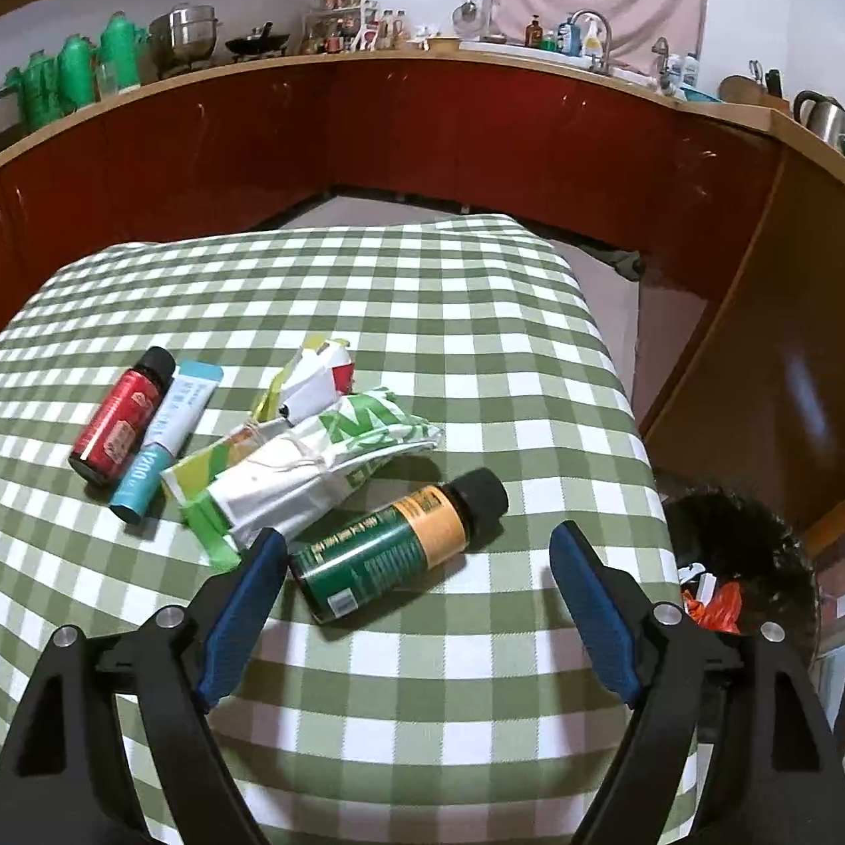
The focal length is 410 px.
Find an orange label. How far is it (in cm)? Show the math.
Location: (428, 509)
Edges: (415, 492), (453, 556)
Size in the image = √((453 − 415)² + (556 − 492)²) = 74 px
Physical size ≈ 2.3 cm
Depth = focal length × physical size / size in the image = 410 × 2.3 / 74 = 12.7 cm
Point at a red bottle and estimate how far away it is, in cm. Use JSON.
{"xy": [120, 420], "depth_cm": 13.9}
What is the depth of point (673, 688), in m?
0.050
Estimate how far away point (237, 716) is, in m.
0.092
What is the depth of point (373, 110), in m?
1.370
